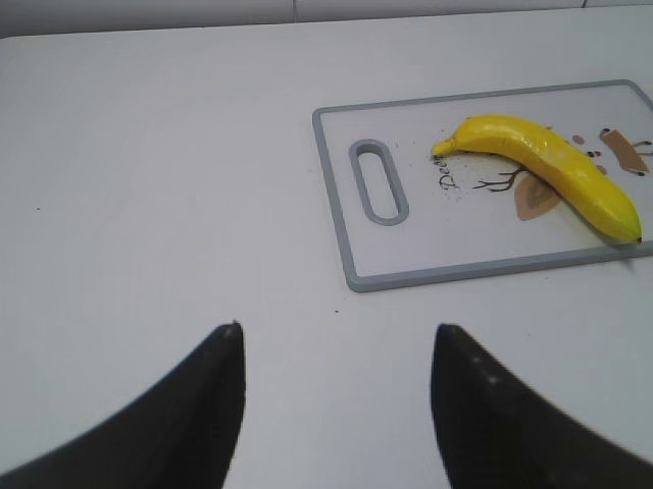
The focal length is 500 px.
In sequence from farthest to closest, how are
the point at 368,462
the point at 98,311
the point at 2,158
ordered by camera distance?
the point at 2,158 > the point at 98,311 > the point at 368,462

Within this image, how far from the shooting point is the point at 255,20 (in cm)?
68.0

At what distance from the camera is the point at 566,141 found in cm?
50.1

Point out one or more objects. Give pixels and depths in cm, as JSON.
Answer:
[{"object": "board", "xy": [408, 265], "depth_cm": 40.6}, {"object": "slot handle", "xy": [377, 182], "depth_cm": 46.8}]

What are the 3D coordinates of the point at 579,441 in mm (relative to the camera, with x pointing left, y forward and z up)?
(-36, 72, -30)

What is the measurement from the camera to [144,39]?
2.053 ft

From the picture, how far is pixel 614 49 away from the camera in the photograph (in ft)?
1.997

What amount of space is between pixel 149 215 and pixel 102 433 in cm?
39.4

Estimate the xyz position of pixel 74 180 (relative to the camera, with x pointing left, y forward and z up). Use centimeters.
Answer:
(23.7, 47.1, 4.6)

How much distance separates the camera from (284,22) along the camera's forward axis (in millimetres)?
686

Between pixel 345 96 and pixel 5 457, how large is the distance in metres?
0.436

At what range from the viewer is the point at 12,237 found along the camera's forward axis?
1.407 feet

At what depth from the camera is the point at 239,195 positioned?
0.460 meters

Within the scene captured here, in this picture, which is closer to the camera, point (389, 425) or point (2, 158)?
point (389, 425)

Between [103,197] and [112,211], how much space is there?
2.1 cm

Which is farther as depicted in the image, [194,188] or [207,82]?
[207,82]

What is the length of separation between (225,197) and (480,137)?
0.794 feet

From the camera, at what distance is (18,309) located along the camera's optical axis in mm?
385
